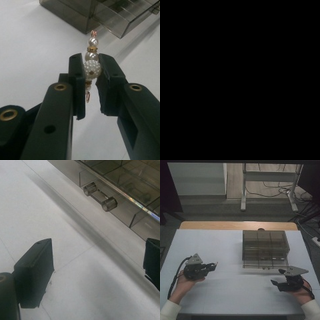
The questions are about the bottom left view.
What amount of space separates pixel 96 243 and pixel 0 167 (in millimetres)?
202

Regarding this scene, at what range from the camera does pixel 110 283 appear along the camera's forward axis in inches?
5.23

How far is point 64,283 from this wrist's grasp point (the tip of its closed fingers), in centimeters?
4.8

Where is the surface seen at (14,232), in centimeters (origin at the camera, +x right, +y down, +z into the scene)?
(-7.2, -0.8, 16.3)

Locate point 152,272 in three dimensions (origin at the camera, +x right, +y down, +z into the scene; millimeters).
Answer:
(44, 20, 86)

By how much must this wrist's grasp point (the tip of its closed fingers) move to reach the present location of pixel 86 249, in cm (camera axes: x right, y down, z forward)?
(-0.7, 0.4, 4.0)

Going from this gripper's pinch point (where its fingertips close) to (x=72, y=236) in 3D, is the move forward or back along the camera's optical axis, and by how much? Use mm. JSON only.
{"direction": "forward", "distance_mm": 49}

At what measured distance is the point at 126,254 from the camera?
0.493 feet

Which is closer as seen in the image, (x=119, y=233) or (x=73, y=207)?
(x=119, y=233)

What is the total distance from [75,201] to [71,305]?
5.02 inches

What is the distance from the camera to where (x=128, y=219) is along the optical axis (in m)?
0.13

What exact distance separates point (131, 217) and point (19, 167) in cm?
20.8

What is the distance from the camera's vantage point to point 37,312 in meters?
0.12

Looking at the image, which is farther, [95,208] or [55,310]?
[95,208]

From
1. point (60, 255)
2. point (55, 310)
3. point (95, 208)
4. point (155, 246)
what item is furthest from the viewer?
point (95, 208)

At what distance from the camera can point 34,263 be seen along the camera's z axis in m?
0.06

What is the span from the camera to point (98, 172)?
0.13 m

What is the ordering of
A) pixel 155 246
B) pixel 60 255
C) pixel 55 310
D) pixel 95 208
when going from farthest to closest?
pixel 95 208 → pixel 60 255 → pixel 55 310 → pixel 155 246

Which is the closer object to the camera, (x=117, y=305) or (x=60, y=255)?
(x=117, y=305)

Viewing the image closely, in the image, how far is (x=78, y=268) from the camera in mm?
141

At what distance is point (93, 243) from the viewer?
0.16 meters

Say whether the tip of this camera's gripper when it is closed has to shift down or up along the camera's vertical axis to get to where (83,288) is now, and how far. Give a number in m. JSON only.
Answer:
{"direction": "down", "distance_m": 0.037}

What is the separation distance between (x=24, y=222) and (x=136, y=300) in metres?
0.14

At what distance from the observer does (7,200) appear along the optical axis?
19.1 cm

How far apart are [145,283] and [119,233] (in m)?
0.06

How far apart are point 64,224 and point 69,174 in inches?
2.32

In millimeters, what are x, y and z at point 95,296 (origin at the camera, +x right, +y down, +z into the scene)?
(13, 50, 126)
